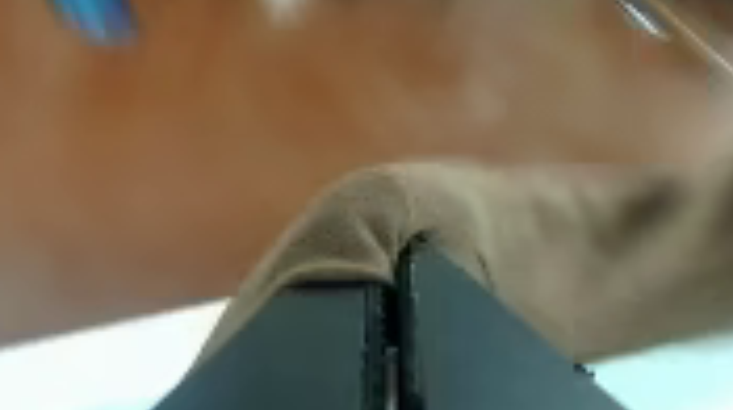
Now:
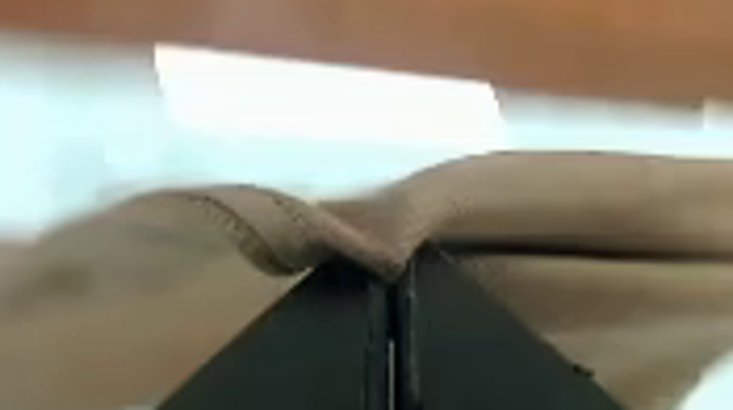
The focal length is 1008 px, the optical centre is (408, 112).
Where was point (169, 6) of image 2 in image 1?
out of view
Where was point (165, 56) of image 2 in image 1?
out of view
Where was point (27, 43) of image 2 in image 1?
out of view
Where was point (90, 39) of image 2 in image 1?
out of view
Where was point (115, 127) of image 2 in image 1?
out of view
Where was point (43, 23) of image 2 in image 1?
out of view
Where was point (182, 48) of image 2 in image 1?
out of view
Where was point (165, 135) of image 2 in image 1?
out of view
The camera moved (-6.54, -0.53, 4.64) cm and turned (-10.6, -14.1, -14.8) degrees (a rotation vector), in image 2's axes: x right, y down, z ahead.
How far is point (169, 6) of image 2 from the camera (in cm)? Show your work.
Match in image 1: out of view, so can't triangulate
Estimated depth: about 75.2 cm
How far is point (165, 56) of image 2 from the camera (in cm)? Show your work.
Match in image 1: out of view, so can't triangulate
Estimated depth: about 73.7 cm
